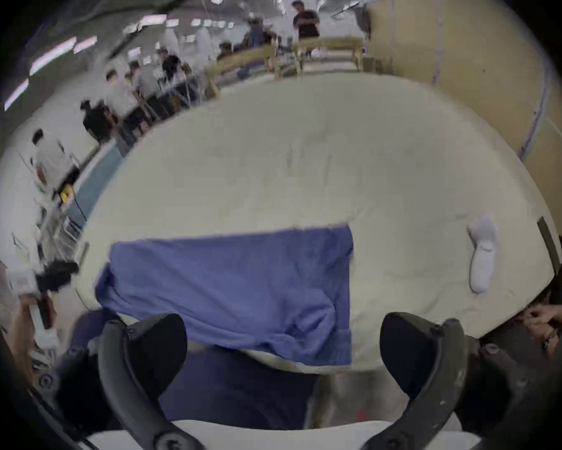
Comparing pixel <158, 268> with pixel <230, 335>, the nearer to the camera is pixel <230, 335>.
Pixel <332, 263> has a depth from the camera of 0.222 m.
Seen from the camera, pixel <192, 280> lies at a depth of 0.248 m.
Comparing how far pixel <324, 197> and pixel <398, 110> are from the camera, the farther is pixel <398, 110>.
Pixel <199, 84> lies at roughly 1.508 m from the camera.
Pixel <158, 268> lies at a distance from pixel <192, 280> of about 0.099 m.
